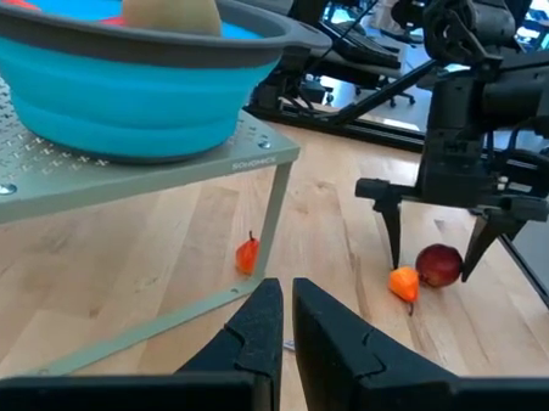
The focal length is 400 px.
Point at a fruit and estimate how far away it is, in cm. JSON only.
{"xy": [441, 262], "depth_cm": 41.8}
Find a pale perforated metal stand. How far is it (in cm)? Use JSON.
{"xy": [3, 176], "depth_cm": 20.1}
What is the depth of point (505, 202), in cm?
37.8
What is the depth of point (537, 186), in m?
0.784
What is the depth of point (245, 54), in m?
0.188
